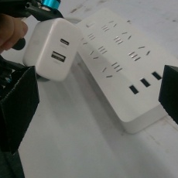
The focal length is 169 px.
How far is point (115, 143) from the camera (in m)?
0.18
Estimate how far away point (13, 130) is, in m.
0.08
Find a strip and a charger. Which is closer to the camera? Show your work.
Strip: pixel (123, 66), depth ≈ 20.1 cm
Charger: pixel (50, 55), depth ≈ 13.5 cm
Compare the depths: 13.5 < 20.1
Closer to the camera: charger
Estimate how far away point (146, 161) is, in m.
0.16
